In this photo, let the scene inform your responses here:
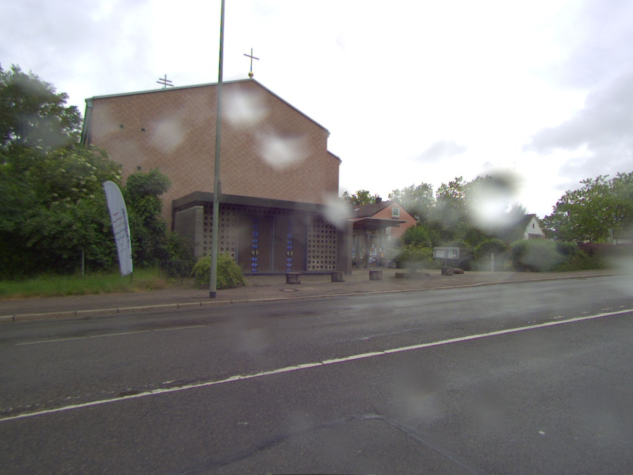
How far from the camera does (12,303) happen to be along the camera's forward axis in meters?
9.82

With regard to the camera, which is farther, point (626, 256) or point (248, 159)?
point (626, 256)

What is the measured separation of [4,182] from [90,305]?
7757 mm

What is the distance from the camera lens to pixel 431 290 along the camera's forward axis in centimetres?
1349

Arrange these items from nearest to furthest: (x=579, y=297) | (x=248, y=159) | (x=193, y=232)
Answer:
(x=579, y=297)
(x=193, y=232)
(x=248, y=159)

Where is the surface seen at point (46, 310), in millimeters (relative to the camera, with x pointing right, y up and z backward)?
(-6343, -1649, -9072)

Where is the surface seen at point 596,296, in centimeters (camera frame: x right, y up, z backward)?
(792, -161, -1107)

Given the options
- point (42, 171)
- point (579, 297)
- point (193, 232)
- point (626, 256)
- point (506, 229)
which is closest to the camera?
point (579, 297)

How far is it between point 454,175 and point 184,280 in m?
65.6

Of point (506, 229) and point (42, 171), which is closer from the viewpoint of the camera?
point (42, 171)

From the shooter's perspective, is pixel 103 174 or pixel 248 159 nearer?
pixel 103 174

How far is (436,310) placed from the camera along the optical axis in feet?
28.8

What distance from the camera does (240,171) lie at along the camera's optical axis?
2505 centimetres

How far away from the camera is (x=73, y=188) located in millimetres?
16007

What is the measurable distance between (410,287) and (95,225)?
40.2 ft

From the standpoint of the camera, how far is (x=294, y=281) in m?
15.6

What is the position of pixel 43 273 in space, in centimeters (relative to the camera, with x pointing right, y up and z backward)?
(-970, -122, -1372)

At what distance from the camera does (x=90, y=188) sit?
1613 centimetres

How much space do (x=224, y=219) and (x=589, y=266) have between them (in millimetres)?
24686

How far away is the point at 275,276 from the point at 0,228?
10.4 metres

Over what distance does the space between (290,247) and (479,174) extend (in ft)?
196

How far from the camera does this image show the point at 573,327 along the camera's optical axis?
694cm

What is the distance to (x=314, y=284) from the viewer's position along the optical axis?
48.8ft
